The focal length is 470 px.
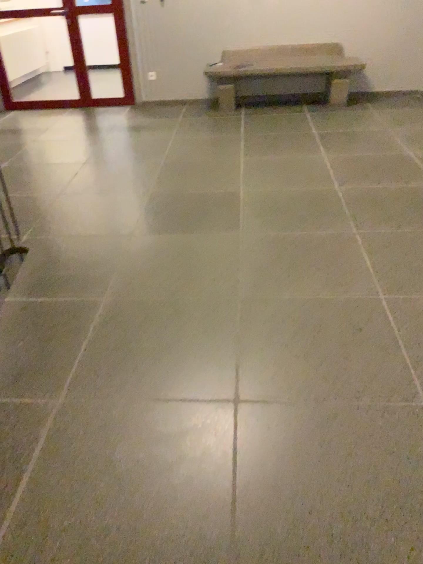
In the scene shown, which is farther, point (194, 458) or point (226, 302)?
point (226, 302)

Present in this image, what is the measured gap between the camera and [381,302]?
2248 mm

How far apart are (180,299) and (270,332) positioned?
51 centimetres

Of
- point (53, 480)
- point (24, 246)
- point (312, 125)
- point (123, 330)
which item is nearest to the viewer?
point (53, 480)

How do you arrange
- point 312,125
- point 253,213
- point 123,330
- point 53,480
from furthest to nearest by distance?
point 312,125 > point 253,213 > point 123,330 > point 53,480

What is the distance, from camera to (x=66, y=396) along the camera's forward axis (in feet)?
6.04

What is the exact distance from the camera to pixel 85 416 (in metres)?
1.75

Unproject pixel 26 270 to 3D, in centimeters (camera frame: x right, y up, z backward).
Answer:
(-105, 3, -269)

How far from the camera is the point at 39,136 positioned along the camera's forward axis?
16.1 feet

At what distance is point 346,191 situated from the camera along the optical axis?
3359mm

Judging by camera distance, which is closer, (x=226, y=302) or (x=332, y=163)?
(x=226, y=302)

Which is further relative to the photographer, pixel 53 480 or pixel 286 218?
pixel 286 218

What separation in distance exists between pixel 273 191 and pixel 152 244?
108 cm

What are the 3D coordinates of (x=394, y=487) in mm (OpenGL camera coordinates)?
(569, -653, -1457)

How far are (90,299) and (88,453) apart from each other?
3.08 feet

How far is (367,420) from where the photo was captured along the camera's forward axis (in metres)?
1.67

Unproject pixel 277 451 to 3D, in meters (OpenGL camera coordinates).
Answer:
(0.23, -0.59, -1.58)

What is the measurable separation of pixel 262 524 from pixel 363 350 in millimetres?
887

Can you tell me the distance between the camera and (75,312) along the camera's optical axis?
2307mm

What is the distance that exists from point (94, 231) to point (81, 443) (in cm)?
166

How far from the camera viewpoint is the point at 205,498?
145 centimetres

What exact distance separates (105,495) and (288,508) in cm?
57

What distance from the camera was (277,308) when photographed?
7.40 ft
